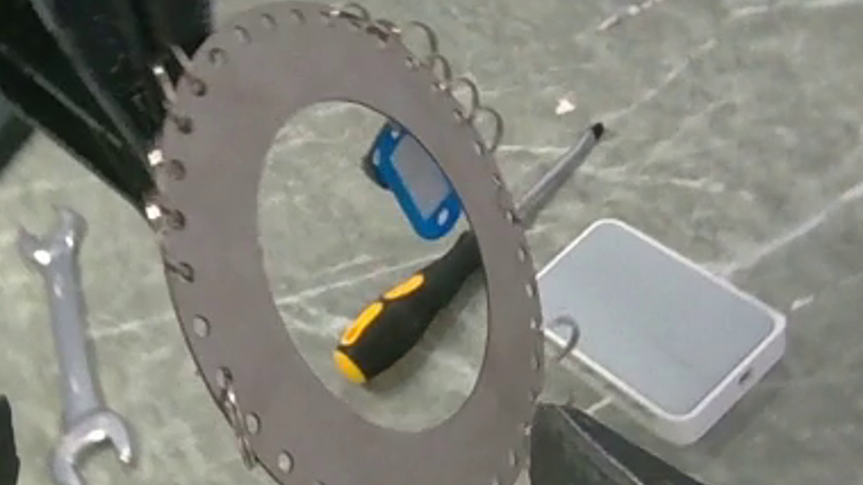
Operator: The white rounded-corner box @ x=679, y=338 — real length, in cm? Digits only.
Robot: 10.7
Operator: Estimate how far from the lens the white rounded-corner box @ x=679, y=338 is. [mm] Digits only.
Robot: 430
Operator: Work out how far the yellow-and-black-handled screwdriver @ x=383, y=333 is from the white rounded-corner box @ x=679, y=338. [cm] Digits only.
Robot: 13.6
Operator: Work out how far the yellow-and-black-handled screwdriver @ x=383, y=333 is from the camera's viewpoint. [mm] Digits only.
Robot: 483
